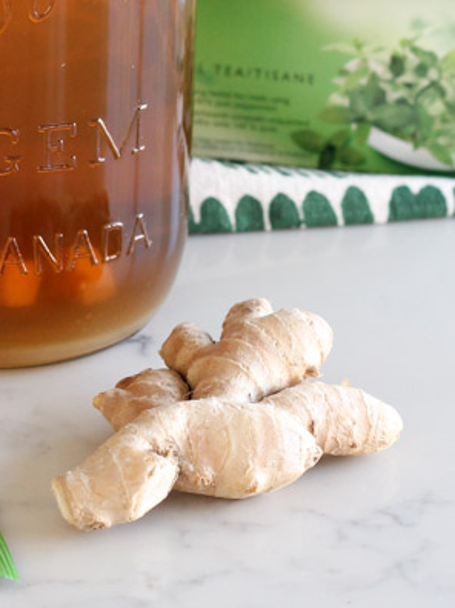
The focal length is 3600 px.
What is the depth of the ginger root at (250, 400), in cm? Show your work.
Opposite edges: (67, 523), (386, 404)
Physical span ≈ 9.6 cm
Span in the image = √((386 − 67)² + (523 − 404)²) = 340 px
Depth = focal length × physical span / span in the image = 3600 × 9.6 / 340 = 101.6 cm
